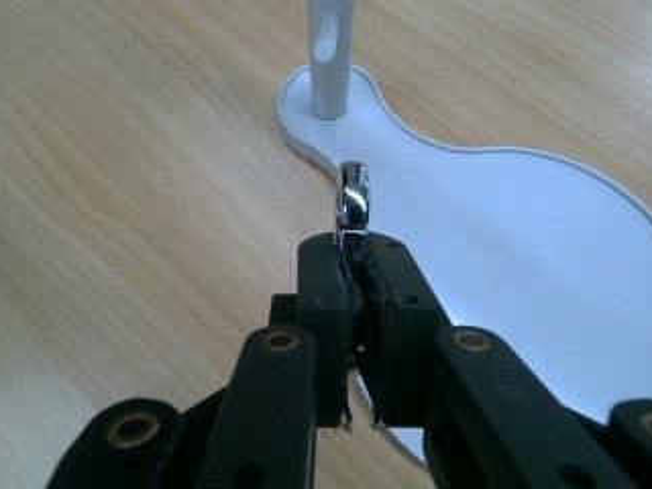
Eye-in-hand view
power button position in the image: not found
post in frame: yes
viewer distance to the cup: no cup visible
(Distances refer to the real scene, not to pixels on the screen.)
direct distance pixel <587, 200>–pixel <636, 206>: 0.023 m
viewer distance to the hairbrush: not in frame
